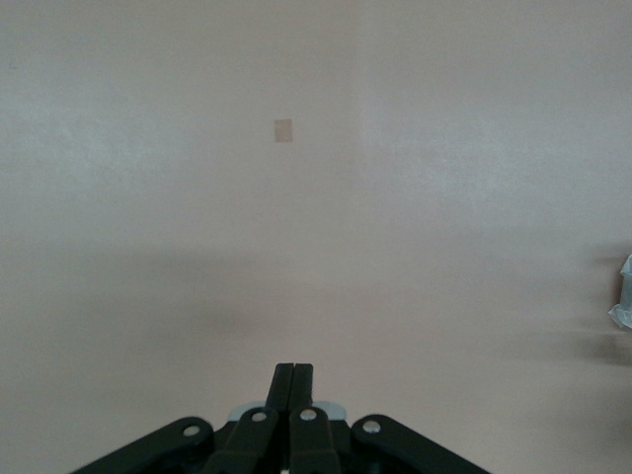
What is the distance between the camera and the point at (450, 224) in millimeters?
approximately 521mm
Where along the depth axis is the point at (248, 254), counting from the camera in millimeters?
approximately 531mm
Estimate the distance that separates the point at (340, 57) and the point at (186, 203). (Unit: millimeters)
approximately 285mm
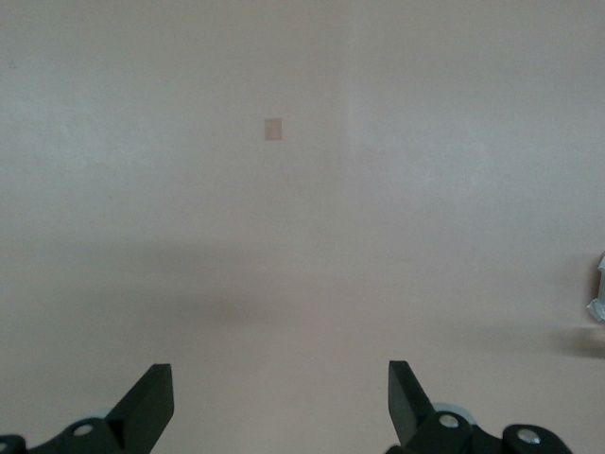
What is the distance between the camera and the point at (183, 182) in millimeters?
approximately 519mm
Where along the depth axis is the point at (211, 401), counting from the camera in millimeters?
approximately 548mm
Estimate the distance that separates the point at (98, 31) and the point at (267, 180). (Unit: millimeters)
approximately 310mm
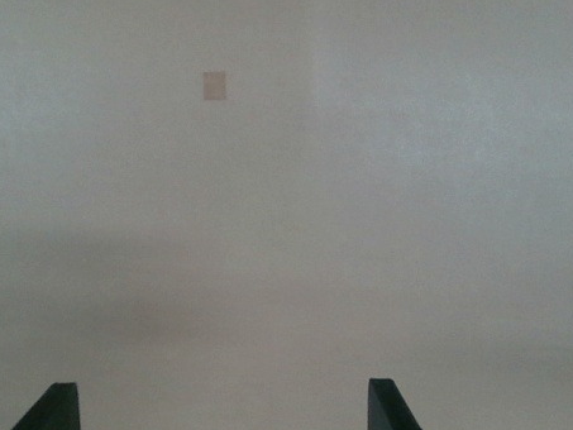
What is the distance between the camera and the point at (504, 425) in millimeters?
approximately 558mm
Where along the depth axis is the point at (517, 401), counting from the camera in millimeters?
approximately 556mm
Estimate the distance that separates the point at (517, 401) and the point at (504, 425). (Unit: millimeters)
approximately 31mm
